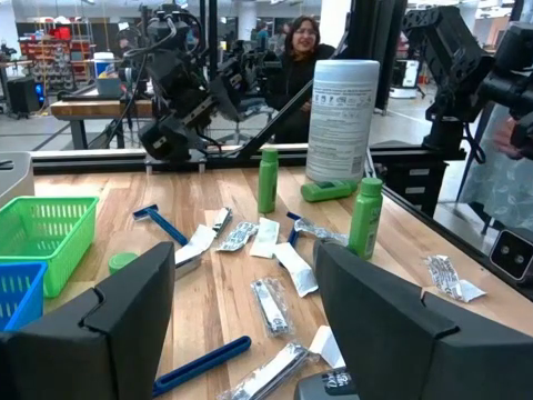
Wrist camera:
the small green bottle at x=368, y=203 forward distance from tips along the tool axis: 0.280 m
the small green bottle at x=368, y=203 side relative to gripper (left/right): right
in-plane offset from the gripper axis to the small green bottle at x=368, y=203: 0.157 m to the right; 0.081 m down
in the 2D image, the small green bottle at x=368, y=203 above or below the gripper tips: above
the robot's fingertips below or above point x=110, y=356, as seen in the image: above
